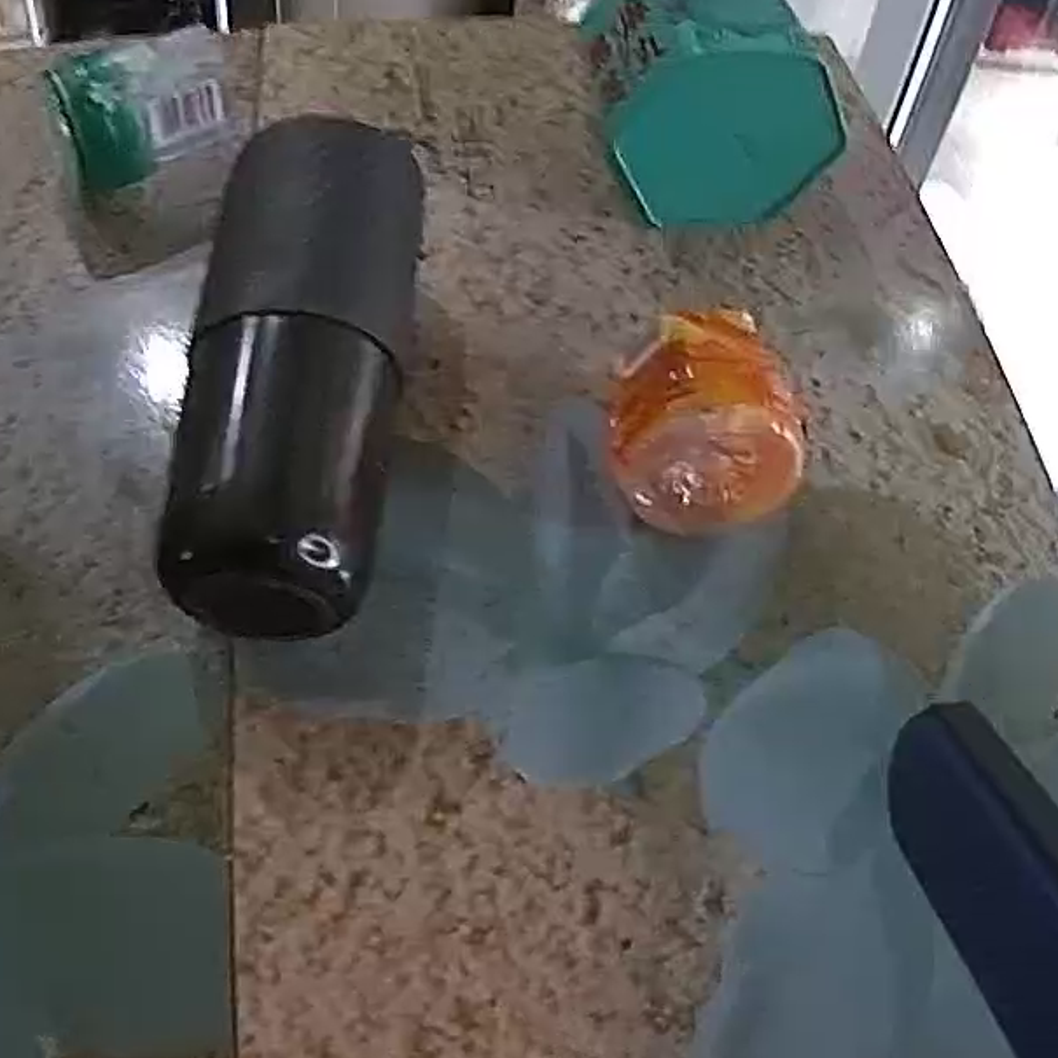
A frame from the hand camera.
**Question:** Shifting my gaze from the orange packet at column 702, row 420 to the black flask in this shot, do my eyes move right or left?
**Answer:** left

**Question:** After swapping the positions of the black flask and the orange packet at column 702, row 420 in an editor, which side of the orange packet at column 702, row 420 is the black flask on, right or left?
**Answer:** right

